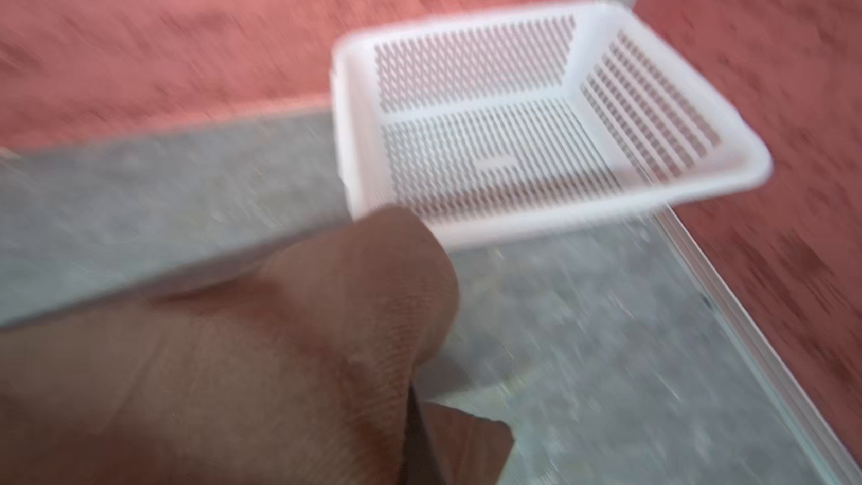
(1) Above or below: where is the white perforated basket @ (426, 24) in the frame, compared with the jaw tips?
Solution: Above.
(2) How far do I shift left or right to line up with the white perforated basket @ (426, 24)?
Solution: 59 mm right.
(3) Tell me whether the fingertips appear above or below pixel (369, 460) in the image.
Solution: Above.
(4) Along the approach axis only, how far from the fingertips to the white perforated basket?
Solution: 390 mm.
